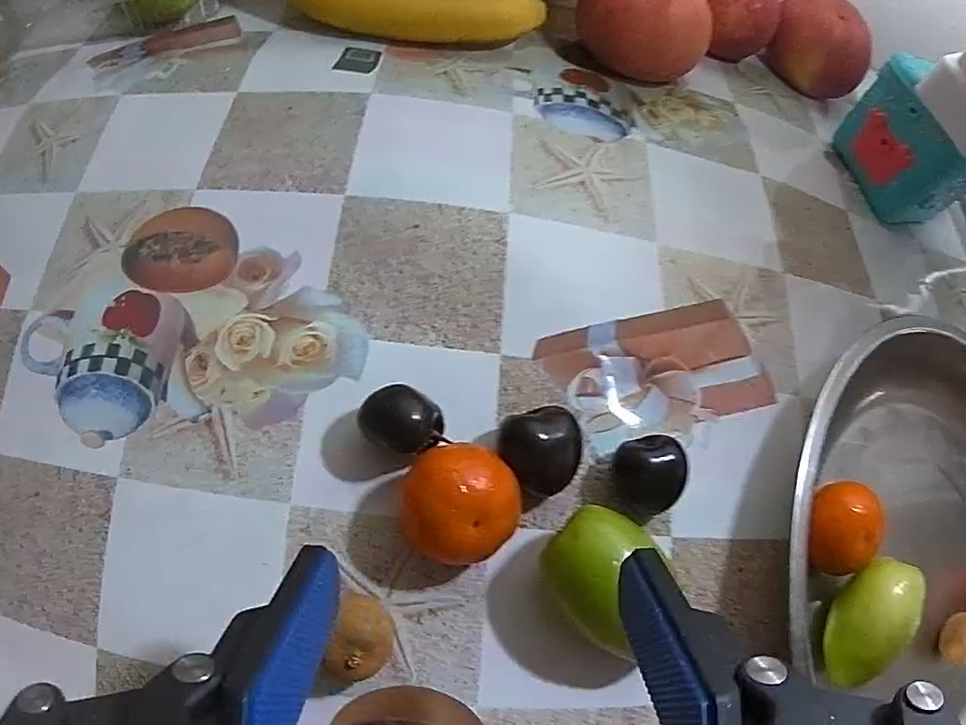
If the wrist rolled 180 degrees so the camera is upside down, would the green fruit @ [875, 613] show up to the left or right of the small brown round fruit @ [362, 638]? left
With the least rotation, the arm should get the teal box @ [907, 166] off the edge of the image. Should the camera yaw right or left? left
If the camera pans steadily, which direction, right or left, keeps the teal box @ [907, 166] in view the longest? right
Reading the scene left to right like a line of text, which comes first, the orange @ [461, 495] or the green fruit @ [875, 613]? the orange
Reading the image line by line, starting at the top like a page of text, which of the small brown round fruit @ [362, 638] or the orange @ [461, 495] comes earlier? the orange
